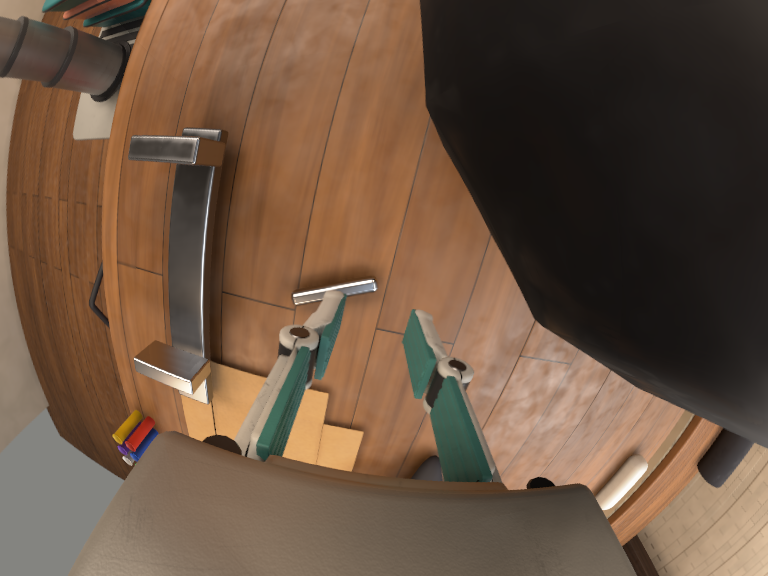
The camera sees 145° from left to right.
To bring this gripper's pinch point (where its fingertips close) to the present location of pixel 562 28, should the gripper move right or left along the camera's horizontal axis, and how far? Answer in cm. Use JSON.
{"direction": "right", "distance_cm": 3.9}

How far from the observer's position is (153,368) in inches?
10.53

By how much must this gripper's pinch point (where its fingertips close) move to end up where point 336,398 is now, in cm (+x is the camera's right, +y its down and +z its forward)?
(-6.0, 12.7, 22.4)

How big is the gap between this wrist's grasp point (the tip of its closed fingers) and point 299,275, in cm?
19.6

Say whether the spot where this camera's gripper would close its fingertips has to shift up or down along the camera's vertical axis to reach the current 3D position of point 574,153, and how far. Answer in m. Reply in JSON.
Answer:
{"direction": "up", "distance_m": 0.056}

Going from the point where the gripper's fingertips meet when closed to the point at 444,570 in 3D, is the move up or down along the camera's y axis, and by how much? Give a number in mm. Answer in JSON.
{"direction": "down", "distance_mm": 18}

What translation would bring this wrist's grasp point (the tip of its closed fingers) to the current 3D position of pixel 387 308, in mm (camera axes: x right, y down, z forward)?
(9, -1, 182)

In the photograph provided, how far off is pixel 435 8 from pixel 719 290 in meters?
0.119

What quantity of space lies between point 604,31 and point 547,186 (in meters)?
0.047

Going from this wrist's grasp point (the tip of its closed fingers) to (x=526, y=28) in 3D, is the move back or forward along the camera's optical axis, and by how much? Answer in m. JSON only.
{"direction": "back", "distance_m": 0.127}

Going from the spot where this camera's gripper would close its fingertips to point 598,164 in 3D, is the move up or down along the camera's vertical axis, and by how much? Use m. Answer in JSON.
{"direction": "up", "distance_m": 0.052}

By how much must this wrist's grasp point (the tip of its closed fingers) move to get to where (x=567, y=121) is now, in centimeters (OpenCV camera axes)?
(4.6, -6.2, -11.9)

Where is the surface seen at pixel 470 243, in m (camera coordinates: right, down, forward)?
(0.097, -0.050, 0.329)

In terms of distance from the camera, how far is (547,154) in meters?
0.064

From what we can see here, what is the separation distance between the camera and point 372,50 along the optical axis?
0.258m

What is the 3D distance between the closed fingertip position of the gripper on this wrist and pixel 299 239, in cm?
19.5

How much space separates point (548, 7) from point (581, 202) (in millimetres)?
48

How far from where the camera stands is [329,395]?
1.290ft

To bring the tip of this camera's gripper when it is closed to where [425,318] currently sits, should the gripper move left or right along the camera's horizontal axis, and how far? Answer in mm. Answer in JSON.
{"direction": "right", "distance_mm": 29}

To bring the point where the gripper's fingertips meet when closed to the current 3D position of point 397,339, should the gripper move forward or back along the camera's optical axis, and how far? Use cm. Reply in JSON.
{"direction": "forward", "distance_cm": 19.5}
